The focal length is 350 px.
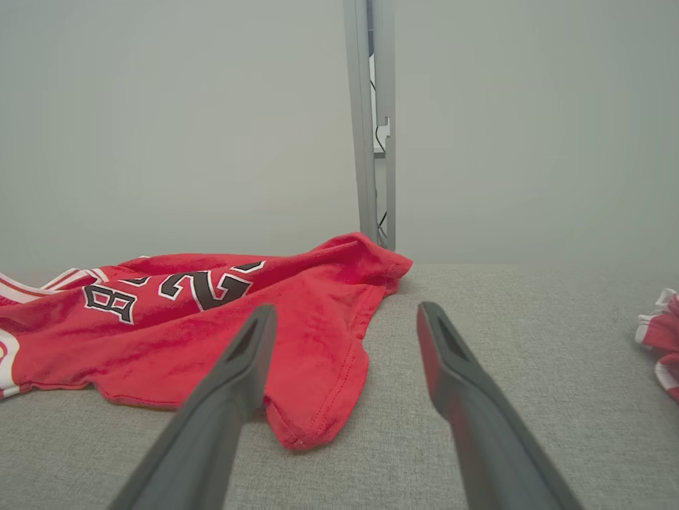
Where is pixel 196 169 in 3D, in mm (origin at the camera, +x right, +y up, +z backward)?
(-279, 166, -681)

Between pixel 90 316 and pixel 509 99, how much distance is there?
63.5 centimetres

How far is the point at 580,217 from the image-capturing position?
62.8 cm

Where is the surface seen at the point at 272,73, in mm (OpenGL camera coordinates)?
(-113, 307, -588)

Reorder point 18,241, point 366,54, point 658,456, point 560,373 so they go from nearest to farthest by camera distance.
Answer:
point 658,456 → point 560,373 → point 366,54 → point 18,241

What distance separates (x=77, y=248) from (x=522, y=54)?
3.190 feet

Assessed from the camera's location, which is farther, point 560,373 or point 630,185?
point 630,185

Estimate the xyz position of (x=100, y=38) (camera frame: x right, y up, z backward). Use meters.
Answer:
(-0.413, 0.373, -0.587)

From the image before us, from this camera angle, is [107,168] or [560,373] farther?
[107,168]

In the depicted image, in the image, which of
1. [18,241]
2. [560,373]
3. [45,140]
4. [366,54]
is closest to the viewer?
[560,373]

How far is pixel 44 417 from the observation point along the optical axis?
0.23 m

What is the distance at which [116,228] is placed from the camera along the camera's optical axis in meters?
0.76

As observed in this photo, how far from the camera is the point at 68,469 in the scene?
0.20 metres

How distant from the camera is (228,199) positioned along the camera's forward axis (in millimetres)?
701

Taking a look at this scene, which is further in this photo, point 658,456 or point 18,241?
point 18,241

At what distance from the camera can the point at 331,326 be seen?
258mm

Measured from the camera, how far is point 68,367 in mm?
257

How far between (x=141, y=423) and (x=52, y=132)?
2.361 ft

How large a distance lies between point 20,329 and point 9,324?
0.01 metres

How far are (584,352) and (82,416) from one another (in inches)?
14.16

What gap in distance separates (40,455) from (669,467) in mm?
362

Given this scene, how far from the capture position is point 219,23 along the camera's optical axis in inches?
22.13

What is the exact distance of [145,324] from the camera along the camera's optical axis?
285 mm
